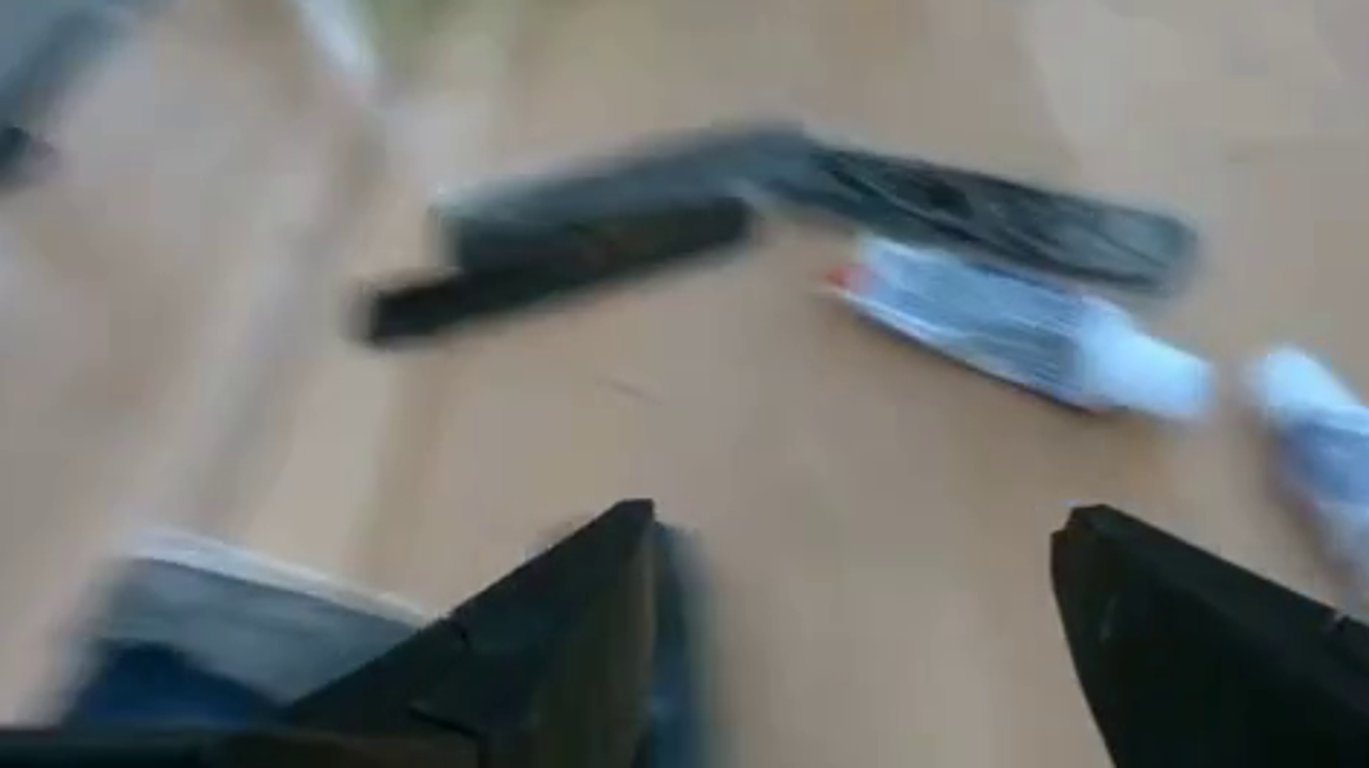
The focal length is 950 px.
The small white bottle at (1042,337) is approximately 2.6 cm in width.
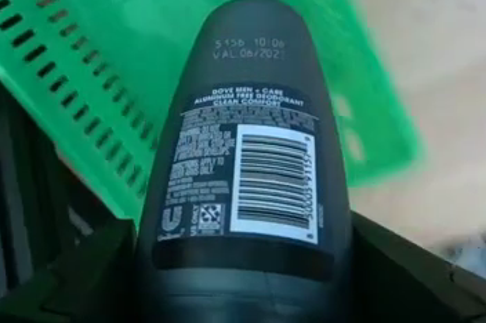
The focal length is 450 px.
The label at (240,192) is approximately 2.7 cm in width.
